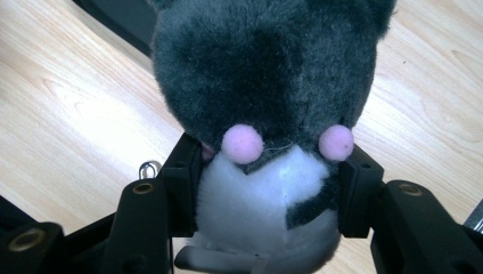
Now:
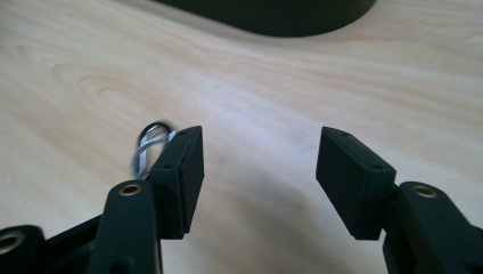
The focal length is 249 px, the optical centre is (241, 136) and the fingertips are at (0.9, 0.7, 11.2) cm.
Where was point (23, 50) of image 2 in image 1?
[47, 83]
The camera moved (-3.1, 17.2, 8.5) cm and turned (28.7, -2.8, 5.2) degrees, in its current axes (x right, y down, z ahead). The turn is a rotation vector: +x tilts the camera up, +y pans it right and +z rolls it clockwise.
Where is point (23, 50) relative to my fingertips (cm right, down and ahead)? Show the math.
Match in image 1: (47, 83)
Lens distortion: small
Without the rotation = (47, 83) rotated by (-28.7, 2.8, -5.2) degrees = (61, 228)
Shift in y = 228 - 50 = 178 px
Pixels from centre = 228 - 136 = 92 px
Depth = (focal length * move down - pixels from centre * move ahead) / shift = (249 * 17.2 - 92 * 8.5) / 178 = (4282.8 - 782) / 178 = 3500.8 / 178 = 19.7 cm
Right of the camera ~ -17.4 cm
Down from the camera ~ -6.9 cm
From the fingertips = (right, down, depth) - fingertips = (-17.4, -6.9, 19.7) - (0.9, 0.7, 11.2) = (-18.3, -7.6, 8.5) cm
If I closed now, would that point be between the fingertips? no
